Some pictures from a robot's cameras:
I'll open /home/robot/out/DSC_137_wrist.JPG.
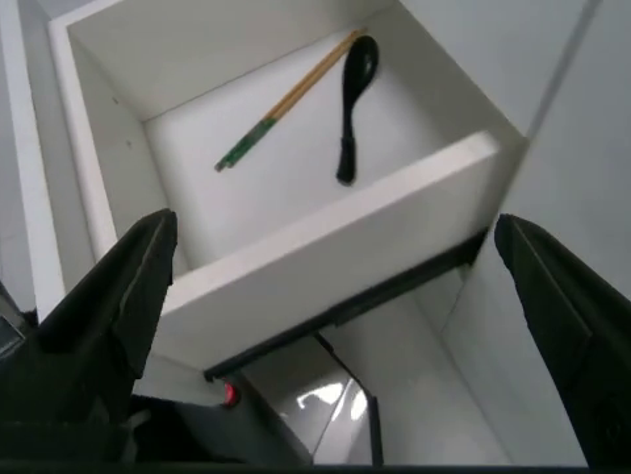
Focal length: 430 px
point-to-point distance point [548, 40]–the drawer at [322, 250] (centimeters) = 18
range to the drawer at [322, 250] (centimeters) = 29
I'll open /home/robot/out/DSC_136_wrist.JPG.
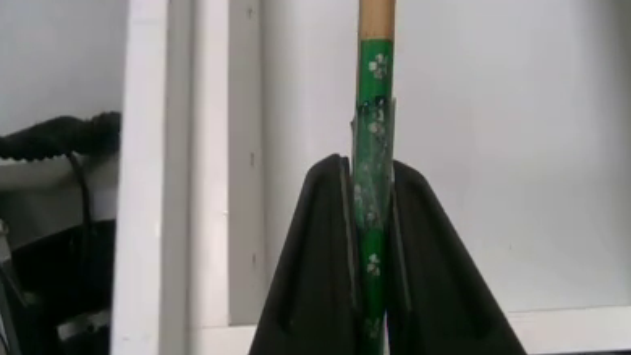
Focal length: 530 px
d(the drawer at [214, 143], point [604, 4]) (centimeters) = 34
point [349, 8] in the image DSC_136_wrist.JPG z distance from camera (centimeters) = 42
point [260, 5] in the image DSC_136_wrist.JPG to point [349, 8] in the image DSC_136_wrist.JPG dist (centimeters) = 7
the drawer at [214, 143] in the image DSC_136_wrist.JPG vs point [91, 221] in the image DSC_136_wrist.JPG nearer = drawer at [214, 143] in the image DSC_136_wrist.JPG
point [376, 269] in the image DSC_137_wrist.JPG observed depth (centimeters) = 35
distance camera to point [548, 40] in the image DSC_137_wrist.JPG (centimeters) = 14
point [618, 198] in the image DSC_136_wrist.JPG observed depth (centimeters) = 37
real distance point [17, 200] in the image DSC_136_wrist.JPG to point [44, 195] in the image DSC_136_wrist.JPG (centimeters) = 3
